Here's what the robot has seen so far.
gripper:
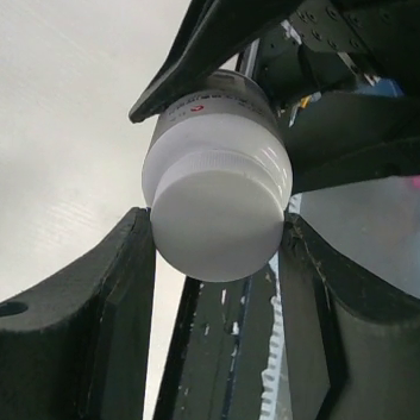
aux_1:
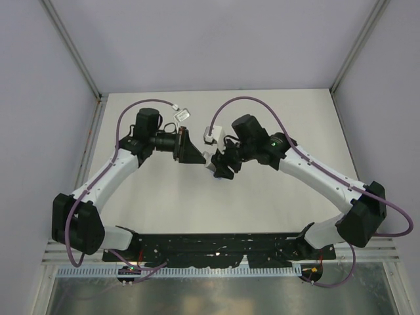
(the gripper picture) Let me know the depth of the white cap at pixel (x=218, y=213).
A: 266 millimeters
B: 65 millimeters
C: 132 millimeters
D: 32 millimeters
C
